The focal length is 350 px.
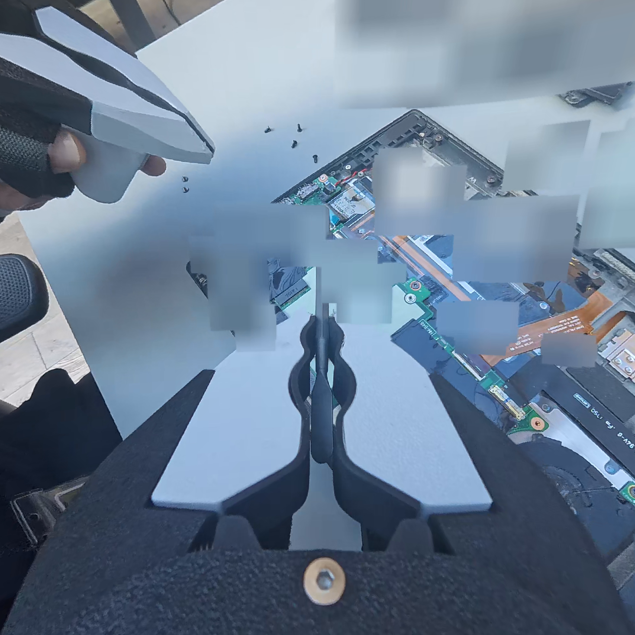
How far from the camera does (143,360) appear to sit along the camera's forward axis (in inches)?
9.31

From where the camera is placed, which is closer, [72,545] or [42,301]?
[72,545]

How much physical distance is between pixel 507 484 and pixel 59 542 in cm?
8.0

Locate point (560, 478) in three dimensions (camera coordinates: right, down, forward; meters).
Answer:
(0.120, 0.080, 0.164)

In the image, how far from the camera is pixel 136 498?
2.45 inches

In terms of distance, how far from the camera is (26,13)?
0.172 metres

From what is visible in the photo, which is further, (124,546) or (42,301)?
(42,301)

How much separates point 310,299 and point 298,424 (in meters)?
0.151

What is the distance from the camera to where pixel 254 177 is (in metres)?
0.288

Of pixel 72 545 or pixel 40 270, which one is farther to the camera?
pixel 40 270

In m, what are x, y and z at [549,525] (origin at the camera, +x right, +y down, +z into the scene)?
(0.040, 0.037, 0.058)

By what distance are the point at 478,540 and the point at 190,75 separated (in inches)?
16.60

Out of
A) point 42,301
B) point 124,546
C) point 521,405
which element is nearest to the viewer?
point 124,546

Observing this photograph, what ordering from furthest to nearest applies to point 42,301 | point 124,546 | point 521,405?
point 42,301 > point 521,405 > point 124,546

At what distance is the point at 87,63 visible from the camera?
6.99 inches

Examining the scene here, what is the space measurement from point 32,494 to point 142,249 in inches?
7.58

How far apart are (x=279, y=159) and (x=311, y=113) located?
0.053 meters

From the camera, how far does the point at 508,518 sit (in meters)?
0.059

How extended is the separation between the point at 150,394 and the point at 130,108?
0.159m

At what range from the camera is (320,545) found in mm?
177

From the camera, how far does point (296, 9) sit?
0.366m

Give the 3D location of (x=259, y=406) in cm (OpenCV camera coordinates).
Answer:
(-1.4, 2.2, 8.3)

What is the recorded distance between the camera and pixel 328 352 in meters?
0.125
